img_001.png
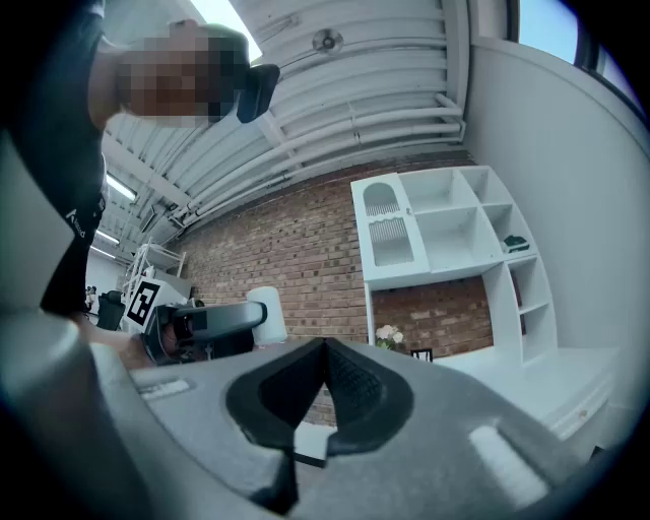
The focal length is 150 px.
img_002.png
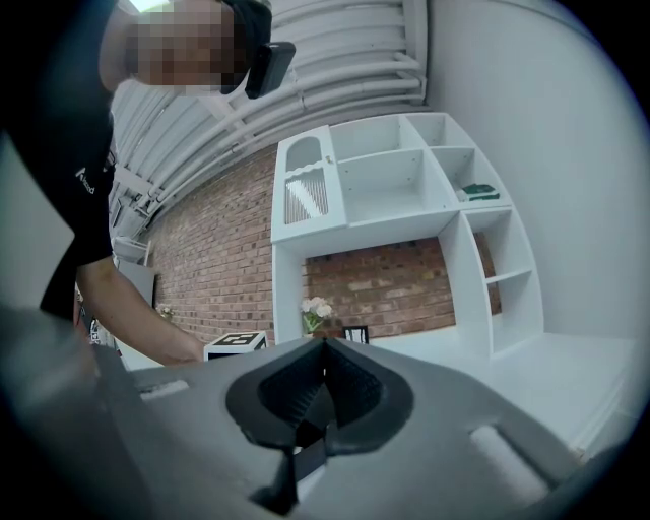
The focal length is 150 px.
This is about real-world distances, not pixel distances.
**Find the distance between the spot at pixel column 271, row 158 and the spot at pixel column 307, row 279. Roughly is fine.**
4 ft

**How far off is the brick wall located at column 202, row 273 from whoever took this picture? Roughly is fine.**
4 ft

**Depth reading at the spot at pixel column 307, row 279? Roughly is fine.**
3 ft

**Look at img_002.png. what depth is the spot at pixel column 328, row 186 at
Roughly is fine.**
2 ft

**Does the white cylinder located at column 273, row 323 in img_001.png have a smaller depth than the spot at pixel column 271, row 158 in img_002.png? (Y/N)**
Y

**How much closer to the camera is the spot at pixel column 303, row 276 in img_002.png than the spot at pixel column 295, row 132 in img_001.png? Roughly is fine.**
2 ft

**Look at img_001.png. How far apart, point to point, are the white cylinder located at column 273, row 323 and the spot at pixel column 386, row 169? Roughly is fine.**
6 ft

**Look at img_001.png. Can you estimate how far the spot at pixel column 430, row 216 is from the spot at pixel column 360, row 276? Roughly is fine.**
2 ft

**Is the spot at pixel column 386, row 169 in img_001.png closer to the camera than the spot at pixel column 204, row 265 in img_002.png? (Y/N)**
N

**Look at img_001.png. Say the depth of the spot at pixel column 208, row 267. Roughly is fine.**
6 ft

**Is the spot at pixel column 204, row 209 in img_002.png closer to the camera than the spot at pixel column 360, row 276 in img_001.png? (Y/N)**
N

